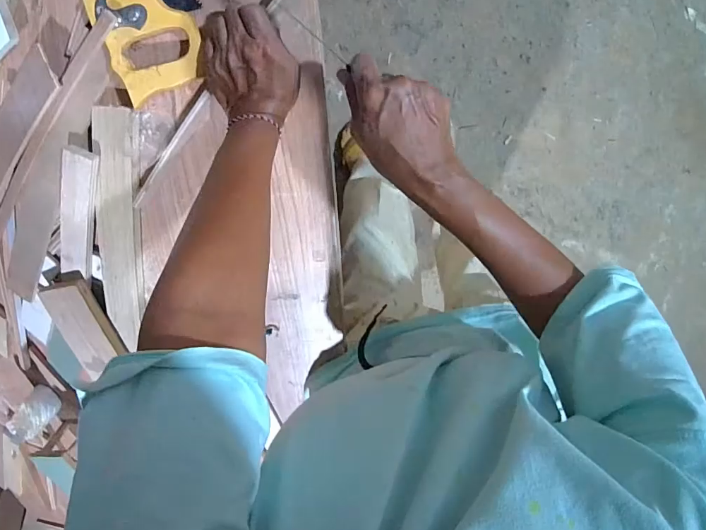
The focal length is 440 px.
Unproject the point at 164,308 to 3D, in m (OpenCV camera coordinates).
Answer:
(-0.101, 0.025, 0.219)

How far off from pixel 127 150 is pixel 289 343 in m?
0.292

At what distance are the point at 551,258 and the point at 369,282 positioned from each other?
1.181 feet

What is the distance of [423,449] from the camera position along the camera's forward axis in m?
0.226

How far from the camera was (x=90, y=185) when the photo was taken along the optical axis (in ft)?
1.327

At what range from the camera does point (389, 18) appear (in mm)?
972

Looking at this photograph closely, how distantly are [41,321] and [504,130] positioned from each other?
1.155 m

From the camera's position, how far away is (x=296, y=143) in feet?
1.326

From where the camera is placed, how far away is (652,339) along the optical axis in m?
0.240

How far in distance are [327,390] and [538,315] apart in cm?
17.3

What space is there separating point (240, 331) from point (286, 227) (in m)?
0.233

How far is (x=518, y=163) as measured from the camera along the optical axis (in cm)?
114.4

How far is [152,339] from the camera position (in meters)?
0.210

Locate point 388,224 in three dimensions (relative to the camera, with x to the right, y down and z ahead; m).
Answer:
(0.064, -0.072, 0.781)

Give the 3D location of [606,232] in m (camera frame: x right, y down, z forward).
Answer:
(0.809, -0.085, 1.209)

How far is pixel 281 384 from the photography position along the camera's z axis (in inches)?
21.95

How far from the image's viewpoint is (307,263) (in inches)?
18.30
